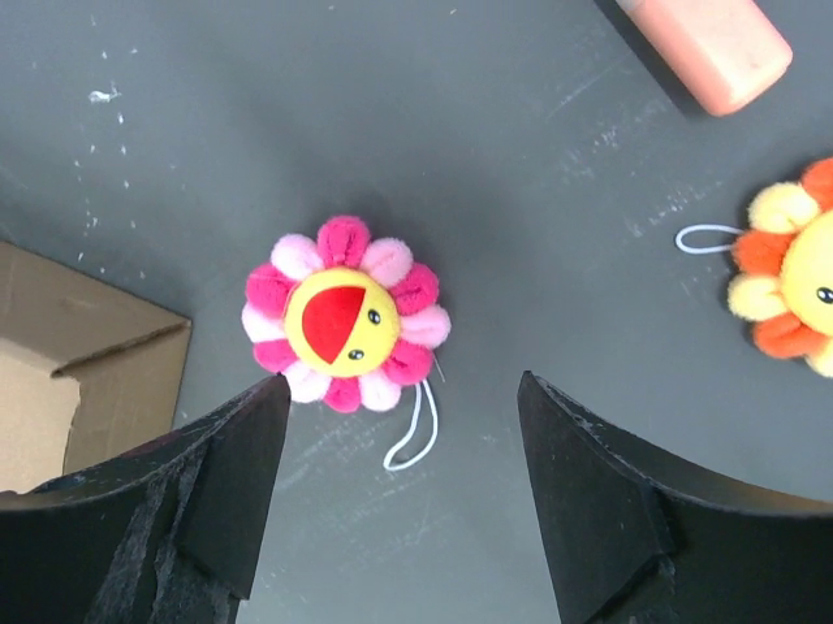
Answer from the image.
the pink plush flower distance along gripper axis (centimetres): 3
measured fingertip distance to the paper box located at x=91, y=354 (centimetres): 10
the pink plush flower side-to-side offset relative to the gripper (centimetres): left 2
